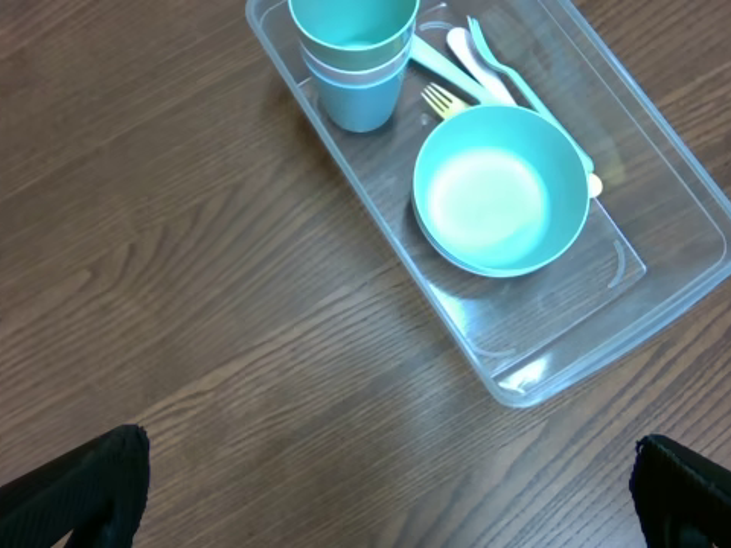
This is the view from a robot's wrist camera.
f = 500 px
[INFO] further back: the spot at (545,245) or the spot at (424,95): the spot at (424,95)
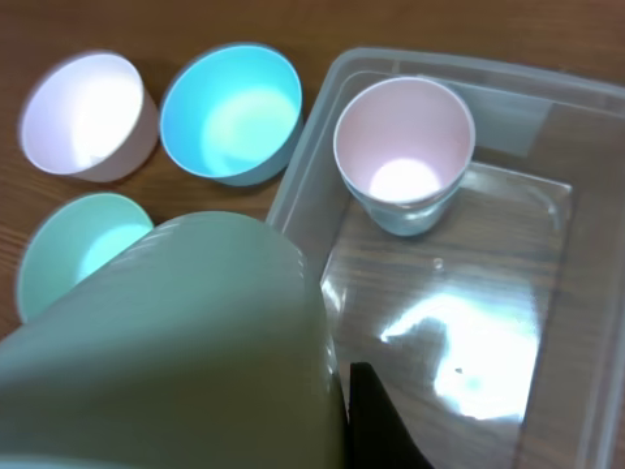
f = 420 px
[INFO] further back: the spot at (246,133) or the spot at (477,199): the spot at (246,133)
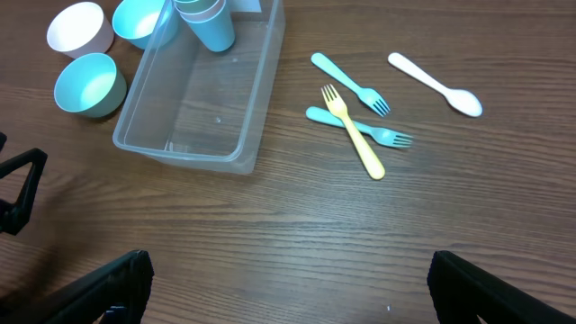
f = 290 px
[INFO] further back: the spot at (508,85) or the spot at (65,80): the spot at (65,80)
